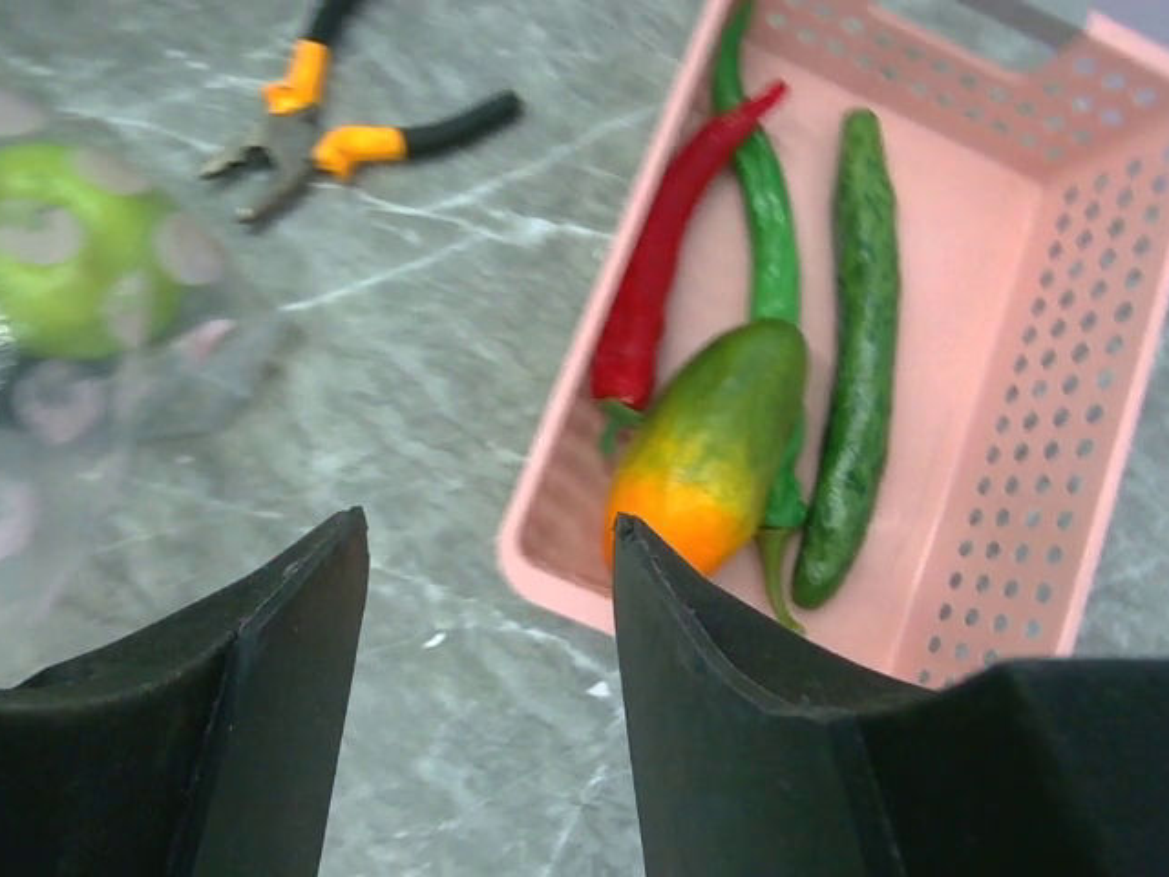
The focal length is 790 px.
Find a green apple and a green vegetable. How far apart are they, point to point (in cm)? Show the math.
Green apple: at (53, 211), depth ≈ 25.4 cm
Green vegetable: at (853, 455), depth ≈ 33.9 cm
Offset in the image plane ≈ 30.5 cm
Depth offset = 33.9 - 25.4 = 8.5 cm
Total distance = √(offset in the image plane² + depth offset²) = √(30.5² + 8.5²) = 31.7 cm
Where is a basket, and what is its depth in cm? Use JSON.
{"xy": [1047, 156], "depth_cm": 37.6}
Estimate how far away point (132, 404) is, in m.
0.287
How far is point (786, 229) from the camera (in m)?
0.352
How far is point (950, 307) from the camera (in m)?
0.381
